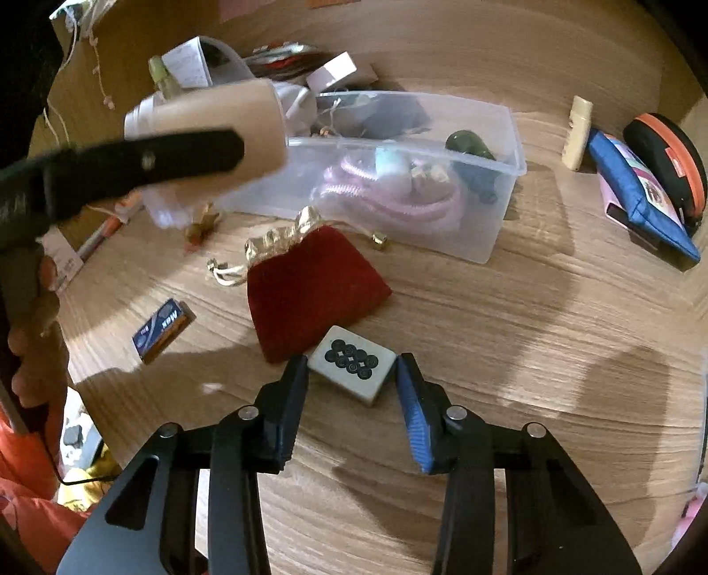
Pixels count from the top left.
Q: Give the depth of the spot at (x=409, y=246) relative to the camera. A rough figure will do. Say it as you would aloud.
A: eighteen centimetres
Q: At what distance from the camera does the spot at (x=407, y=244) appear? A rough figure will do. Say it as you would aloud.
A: eighteen centimetres
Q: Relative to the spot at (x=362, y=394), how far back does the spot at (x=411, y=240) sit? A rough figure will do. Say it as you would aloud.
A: seven centimetres
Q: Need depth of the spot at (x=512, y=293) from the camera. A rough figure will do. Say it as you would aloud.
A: fifteen centimetres
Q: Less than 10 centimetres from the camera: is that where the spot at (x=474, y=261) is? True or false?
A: false
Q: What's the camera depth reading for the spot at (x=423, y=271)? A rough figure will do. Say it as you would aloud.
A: seventeen centimetres
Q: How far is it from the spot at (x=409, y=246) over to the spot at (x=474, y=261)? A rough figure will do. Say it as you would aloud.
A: five centimetres
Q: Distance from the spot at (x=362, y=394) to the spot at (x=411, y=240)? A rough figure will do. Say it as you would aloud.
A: eleven centimetres
